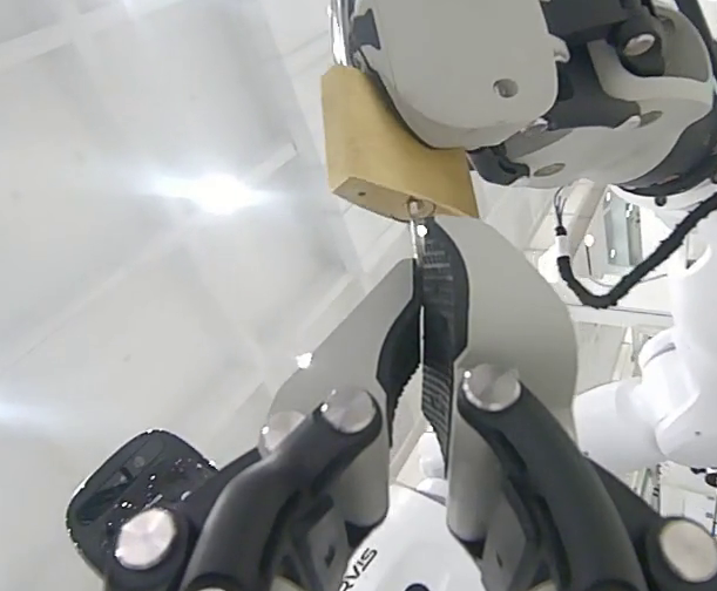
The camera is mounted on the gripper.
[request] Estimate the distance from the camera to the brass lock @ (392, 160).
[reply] ~0.15 metres
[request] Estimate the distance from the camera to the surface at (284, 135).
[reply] ~3.93 metres
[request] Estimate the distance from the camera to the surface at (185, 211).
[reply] ~3.34 metres
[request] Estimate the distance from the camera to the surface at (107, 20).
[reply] ~2.81 metres
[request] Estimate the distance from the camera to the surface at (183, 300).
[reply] ~3.51 metres
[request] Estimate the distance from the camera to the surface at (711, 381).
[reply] ~0.48 metres
